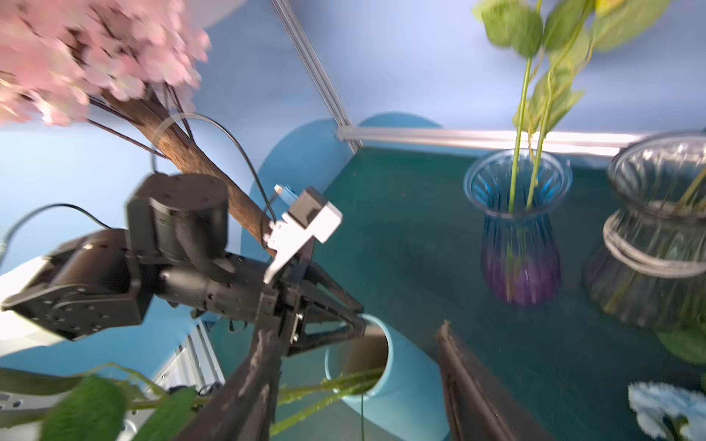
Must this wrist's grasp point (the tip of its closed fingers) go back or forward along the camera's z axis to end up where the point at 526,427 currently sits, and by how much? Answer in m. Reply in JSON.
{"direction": "back", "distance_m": 0.037}

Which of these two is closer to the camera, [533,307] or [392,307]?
[533,307]

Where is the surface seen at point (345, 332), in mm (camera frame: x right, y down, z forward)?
(-7, 111, 239)

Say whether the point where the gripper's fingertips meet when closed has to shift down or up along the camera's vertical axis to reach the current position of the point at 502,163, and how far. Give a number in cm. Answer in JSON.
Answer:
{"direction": "up", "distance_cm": 10.4}

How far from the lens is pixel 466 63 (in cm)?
50.0

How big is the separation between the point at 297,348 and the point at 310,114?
739mm

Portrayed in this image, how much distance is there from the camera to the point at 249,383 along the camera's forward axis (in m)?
0.08

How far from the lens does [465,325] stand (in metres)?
0.41

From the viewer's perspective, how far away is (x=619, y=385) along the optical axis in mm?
295

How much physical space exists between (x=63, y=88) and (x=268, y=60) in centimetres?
49.7

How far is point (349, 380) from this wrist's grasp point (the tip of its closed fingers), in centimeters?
16.2

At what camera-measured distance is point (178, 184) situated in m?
0.20

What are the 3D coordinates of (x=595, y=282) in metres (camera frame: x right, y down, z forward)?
(0.320, 0.091, 0.326)

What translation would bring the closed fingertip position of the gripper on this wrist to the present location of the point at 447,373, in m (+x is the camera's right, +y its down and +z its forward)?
(0.032, 0.002, -0.010)

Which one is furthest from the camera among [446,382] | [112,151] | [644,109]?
[112,151]

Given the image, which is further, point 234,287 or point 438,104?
point 438,104

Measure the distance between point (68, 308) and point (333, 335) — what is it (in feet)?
0.70

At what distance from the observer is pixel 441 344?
0.09 meters

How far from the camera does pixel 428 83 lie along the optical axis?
0.59 m

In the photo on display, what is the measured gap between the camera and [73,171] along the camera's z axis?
1.684 ft

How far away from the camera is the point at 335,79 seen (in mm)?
788

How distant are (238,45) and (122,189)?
44.0cm

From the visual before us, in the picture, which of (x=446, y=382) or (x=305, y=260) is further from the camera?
(x=305, y=260)

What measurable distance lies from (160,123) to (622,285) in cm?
71.8

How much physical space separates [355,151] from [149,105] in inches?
25.35

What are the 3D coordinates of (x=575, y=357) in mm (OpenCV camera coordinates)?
(295, 184, 327)

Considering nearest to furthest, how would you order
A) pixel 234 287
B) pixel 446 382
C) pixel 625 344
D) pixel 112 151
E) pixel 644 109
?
pixel 446 382
pixel 234 287
pixel 625 344
pixel 644 109
pixel 112 151
